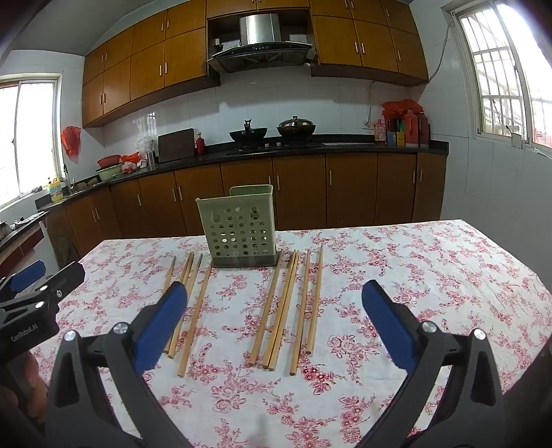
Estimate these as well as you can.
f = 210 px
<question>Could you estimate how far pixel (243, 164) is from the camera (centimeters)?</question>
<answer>146.3 centimeters.</answer>
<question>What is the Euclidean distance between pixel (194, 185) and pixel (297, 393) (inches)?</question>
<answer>61.6 inches.</answer>
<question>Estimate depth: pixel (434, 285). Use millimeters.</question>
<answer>281 millimeters.</answer>
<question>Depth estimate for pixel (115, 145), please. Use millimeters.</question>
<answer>1897 millimeters.</answer>
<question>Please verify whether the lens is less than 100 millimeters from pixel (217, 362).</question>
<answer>No.</answer>
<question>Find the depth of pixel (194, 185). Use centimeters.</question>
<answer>151.8 centimeters.</answer>
